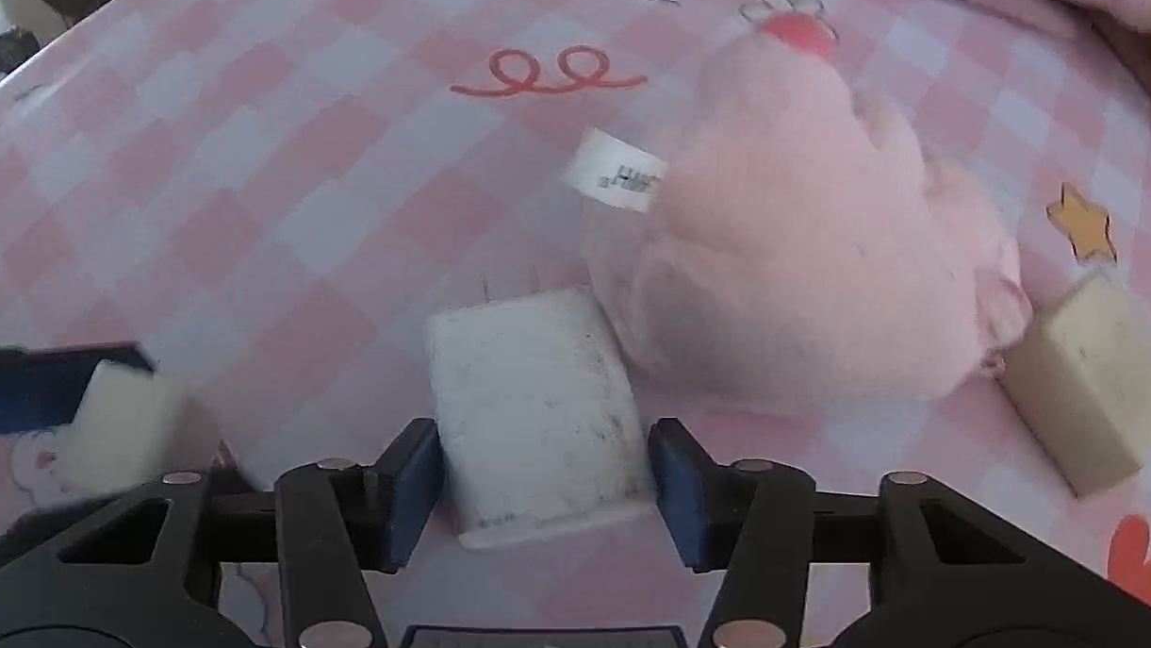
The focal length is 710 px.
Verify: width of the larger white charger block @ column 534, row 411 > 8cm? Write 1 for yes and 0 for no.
0
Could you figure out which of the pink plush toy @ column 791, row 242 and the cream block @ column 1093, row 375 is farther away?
the cream block
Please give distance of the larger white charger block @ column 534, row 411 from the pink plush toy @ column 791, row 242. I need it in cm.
about 5.9cm
